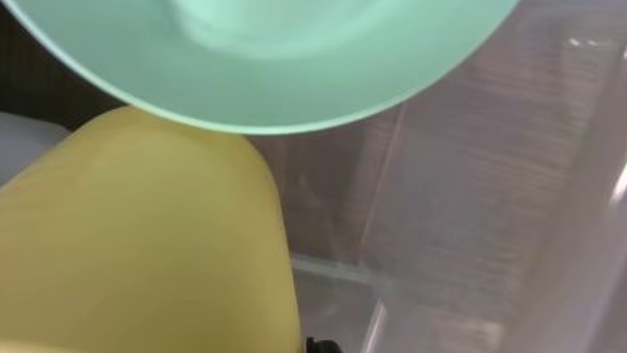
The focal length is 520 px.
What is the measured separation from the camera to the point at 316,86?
125 millimetres

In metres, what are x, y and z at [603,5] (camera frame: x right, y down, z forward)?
(0.096, -0.057, 0.173)

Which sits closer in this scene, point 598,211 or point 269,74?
point 269,74

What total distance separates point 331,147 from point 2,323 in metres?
0.132

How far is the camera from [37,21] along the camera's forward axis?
0.100m

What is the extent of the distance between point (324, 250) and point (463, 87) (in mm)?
75

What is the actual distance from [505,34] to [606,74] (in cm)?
4.0

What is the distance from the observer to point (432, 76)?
0.350 feet

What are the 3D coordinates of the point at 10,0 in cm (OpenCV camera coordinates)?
(-5.7, -3.3, 9.7)

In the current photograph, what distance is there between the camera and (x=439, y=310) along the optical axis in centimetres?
19.9

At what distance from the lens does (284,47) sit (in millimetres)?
146

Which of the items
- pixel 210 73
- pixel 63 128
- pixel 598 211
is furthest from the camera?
pixel 598 211

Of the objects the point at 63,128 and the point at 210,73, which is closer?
the point at 210,73

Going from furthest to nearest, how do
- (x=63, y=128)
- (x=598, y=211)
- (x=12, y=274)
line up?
(x=598, y=211)
(x=63, y=128)
(x=12, y=274)

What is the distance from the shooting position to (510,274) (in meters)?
0.197

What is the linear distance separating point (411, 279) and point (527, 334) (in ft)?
0.176

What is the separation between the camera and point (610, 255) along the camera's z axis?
0.198 meters

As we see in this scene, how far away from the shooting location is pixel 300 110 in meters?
0.115

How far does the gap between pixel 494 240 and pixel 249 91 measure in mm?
115

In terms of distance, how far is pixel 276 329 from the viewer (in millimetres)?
76

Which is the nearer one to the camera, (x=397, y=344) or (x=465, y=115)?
(x=465, y=115)

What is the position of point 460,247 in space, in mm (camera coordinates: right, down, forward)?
(54, 26, 193)

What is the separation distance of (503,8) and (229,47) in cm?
7.3
